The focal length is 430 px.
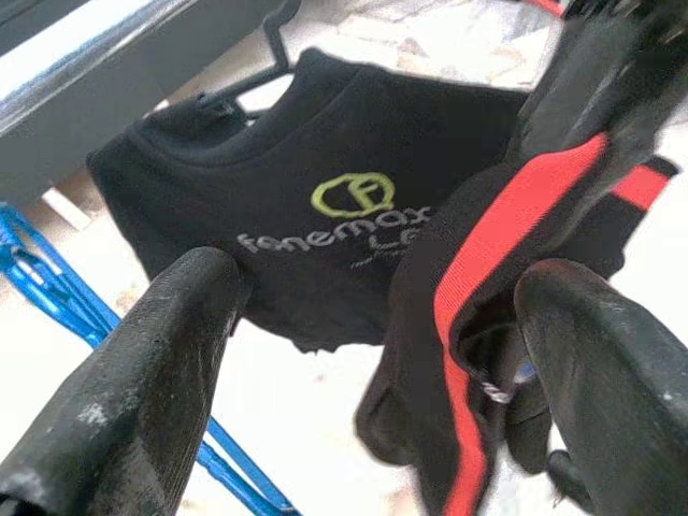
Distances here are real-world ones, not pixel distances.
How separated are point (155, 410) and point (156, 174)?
28.5 centimetres

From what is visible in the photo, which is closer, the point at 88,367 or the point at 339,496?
the point at 88,367

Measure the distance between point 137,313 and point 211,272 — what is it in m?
0.019

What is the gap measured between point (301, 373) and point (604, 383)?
33.83 inches

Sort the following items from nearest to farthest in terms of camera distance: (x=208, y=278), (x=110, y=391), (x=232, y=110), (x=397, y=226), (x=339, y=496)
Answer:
(x=110, y=391), (x=208, y=278), (x=232, y=110), (x=397, y=226), (x=339, y=496)

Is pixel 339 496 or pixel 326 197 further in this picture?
pixel 339 496

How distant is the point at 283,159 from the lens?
0.924 ft

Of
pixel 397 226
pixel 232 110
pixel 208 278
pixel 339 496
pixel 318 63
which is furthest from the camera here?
pixel 339 496

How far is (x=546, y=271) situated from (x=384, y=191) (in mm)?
220

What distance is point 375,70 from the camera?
23.5 cm

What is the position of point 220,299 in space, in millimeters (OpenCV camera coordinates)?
(-25, 8, 87)

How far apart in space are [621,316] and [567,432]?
0.027 meters

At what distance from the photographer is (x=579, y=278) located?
84mm

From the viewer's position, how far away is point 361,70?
0.772 feet

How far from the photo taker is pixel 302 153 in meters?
0.276

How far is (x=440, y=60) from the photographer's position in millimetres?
1294

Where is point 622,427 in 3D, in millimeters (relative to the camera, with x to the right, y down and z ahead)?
(44, 26, 67)

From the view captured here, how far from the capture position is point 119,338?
0.211ft

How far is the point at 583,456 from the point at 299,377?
851 millimetres

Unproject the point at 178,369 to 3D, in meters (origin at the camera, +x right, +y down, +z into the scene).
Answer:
(-0.026, 0.017, 0.067)

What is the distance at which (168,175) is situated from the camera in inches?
12.12

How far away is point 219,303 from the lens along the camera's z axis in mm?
86
